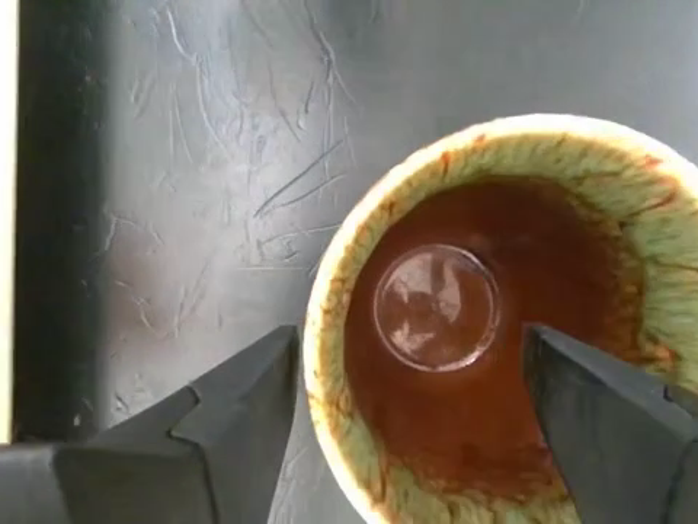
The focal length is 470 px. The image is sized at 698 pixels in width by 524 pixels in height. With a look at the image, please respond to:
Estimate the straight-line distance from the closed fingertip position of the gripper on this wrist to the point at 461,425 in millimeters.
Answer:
45

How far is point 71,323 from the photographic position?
0.190 meters

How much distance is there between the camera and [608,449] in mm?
72

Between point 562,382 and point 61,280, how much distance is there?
18.5cm

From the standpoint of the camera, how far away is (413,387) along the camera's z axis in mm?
157

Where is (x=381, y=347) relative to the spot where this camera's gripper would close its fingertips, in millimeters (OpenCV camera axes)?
(-3, 11, 61)

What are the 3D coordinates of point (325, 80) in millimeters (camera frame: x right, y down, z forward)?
(-10, -74, 194)

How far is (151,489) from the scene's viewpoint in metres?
0.048

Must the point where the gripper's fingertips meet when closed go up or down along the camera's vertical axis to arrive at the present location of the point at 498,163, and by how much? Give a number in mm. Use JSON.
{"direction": "up", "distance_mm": 42}

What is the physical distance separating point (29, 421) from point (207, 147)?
0.129 meters

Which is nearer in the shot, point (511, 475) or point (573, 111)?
point (511, 475)

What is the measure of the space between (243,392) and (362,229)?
0.035 m

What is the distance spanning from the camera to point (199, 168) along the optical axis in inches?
7.54

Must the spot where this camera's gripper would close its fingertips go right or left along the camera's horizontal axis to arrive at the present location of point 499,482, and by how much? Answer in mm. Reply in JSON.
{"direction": "right", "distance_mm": 22}

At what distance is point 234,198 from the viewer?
19.2cm

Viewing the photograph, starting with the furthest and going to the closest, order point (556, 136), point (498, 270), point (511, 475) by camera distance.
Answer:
point (498, 270) → point (511, 475) → point (556, 136)

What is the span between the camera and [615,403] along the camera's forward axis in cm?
7.0

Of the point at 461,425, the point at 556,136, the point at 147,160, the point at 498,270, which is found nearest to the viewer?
the point at 556,136

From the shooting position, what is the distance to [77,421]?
0.191 meters

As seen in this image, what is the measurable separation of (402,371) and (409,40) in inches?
5.29

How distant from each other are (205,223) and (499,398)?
0.422ft

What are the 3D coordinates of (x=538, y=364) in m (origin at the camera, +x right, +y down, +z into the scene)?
(0.039, 0.021, 0.095)

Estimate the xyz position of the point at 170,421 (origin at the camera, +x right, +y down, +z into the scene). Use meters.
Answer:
(-0.024, 0.021, 0.063)

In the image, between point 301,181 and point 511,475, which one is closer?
point 511,475

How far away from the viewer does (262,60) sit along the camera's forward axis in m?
0.192

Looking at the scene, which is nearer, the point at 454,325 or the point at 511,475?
the point at 511,475

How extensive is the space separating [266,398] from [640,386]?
0.198 feet
